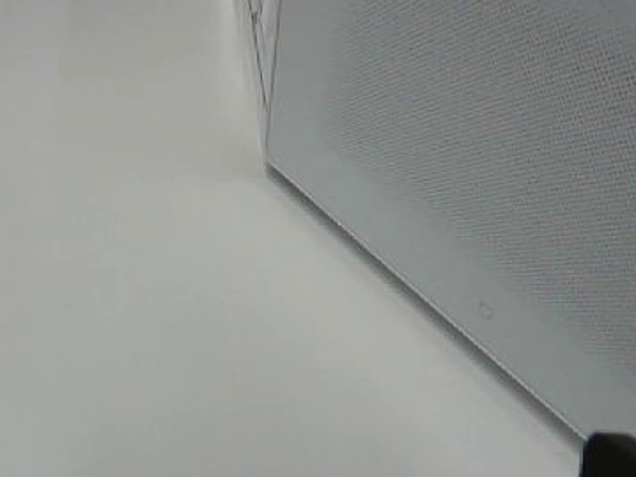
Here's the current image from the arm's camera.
**Question:** I need to know which is nearer the camera, the surface at column 222, row 142 or the surface at column 418, row 316.
A: the surface at column 418, row 316
B: the surface at column 222, row 142
**Answer:** A

**Question:** How far does the camera sit from the surface at column 160, row 130?
A: 51cm
B: 26cm
C: 100cm
**Answer:** A

**Question:** Compared with the surface at column 229, row 467, is the surface at column 169, row 298 closer to the camera?
A: No
B: Yes
**Answer:** A

**Question:** is the camera less than 70cm away from the surface at column 13, row 399
A: Yes
B: No
**Answer:** A

